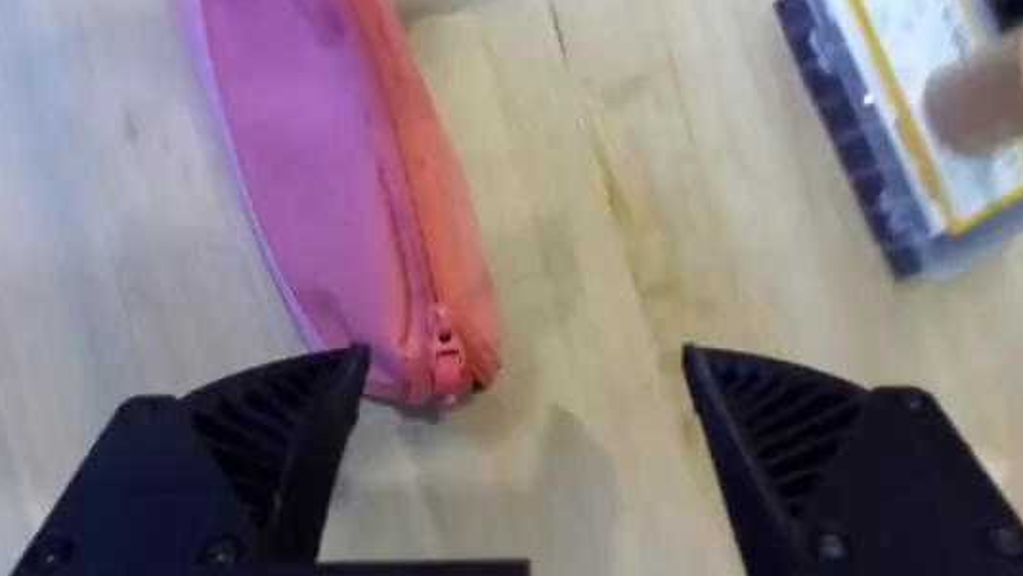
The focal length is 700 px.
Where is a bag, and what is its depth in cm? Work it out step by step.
Position in the image: (301, 157)
Opposite edges: (252, 208), (447, 141)
Size in the image = √((447 - 252)² + (208 - 141)²) = 206 px
Physical size ≈ 8.0 cm
Depth = focal length × physical size / size in the image = 700 × 8.0 / 206 = 27.2 cm
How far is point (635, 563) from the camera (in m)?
0.347
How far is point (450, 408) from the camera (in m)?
0.326
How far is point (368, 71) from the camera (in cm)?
24.5
